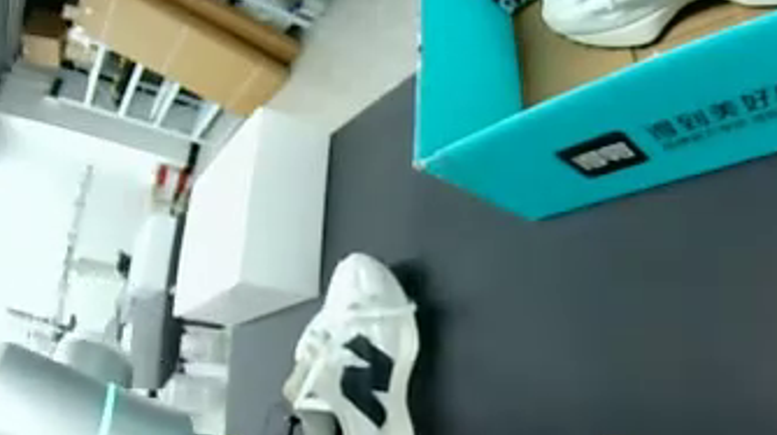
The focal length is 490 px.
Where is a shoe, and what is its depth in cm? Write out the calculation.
Location: (357, 350)
Edge pixels: (287, 379), (408, 381)
Span in the image = √((408 − 287)² + (381 − 379)²) = 121 px
Physical span ≈ 12.9 cm
Depth = focal length × physical span / span in the image = 490 × 12.9 / 121 = 52.2 cm
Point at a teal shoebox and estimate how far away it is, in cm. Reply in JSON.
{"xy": [557, 147], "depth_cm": 33.7}
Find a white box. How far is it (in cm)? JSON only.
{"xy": [252, 229], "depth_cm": 70.5}
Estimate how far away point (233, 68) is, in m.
3.22
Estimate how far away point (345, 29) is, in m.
2.77
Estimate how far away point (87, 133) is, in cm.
401.2
